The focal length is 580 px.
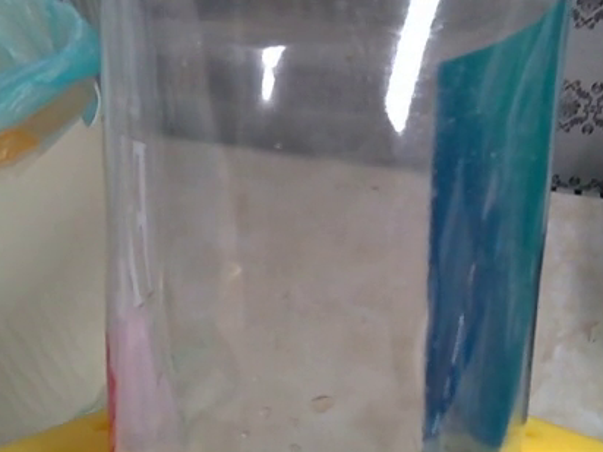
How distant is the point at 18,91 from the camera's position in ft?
1.036

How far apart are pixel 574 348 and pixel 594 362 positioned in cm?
1.9

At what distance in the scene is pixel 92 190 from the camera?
0.380 meters

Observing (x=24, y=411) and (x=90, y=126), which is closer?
(x=90, y=126)

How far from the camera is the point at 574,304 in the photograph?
1.789 feet

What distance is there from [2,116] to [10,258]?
99 mm

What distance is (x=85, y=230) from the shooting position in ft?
1.274

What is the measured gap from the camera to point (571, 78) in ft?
2.184

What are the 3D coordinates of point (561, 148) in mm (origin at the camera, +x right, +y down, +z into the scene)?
(332, -99, 726)

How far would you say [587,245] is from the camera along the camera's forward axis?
0.606 m

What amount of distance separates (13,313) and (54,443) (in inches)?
14.21

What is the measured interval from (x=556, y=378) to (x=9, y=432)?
0.455 metres

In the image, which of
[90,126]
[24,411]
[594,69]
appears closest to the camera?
[90,126]

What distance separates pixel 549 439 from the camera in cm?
7.6

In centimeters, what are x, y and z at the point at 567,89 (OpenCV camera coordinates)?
(31.7, -16.2, 67.6)

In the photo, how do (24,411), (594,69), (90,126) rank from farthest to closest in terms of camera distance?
(594,69) → (24,411) → (90,126)

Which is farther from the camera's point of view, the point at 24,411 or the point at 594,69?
the point at 594,69

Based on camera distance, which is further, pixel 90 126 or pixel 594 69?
pixel 594 69

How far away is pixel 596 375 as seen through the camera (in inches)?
19.09

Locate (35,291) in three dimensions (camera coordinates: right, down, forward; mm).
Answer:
(-178, 44, 388)

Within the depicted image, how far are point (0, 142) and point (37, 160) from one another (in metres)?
0.027

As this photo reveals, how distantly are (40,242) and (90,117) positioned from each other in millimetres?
85

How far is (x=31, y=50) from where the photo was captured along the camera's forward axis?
0.474 meters
